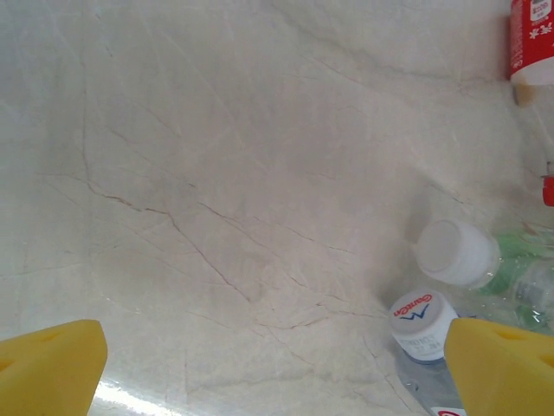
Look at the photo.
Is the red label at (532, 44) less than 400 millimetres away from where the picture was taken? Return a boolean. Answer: True
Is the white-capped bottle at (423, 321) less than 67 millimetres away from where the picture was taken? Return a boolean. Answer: False
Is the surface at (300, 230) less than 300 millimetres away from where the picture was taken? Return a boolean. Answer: True
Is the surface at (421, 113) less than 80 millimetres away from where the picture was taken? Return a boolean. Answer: False
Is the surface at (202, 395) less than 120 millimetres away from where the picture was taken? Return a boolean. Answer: False
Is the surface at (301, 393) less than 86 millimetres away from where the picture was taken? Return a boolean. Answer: False
